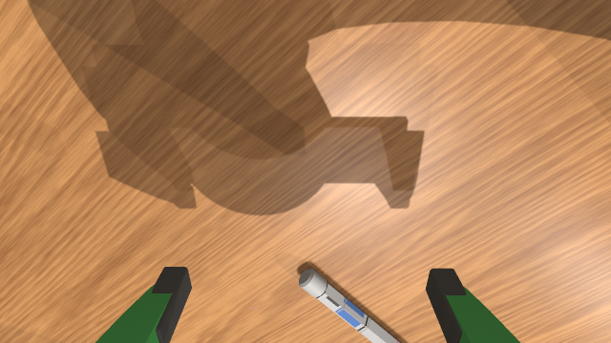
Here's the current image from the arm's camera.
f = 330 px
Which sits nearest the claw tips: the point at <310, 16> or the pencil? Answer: Should be the pencil.
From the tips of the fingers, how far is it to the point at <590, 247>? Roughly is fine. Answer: 0.13 m, roughly.
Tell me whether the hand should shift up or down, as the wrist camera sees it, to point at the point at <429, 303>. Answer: Nudge it down.
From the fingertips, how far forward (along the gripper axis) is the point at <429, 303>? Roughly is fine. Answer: 0.03 m along the approach axis.
